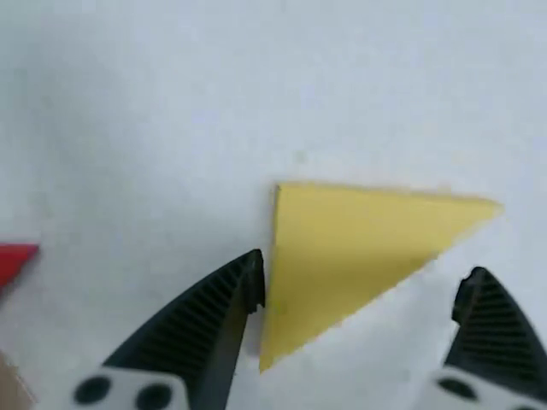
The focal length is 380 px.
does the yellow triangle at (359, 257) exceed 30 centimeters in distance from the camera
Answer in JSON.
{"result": false}
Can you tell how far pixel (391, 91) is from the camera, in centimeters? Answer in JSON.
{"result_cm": 12.6}
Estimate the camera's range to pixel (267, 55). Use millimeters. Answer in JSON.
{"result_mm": 125}
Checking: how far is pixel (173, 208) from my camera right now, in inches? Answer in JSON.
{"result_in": 5.6}
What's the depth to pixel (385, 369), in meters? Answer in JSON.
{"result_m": 0.152}
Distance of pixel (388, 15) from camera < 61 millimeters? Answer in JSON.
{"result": false}
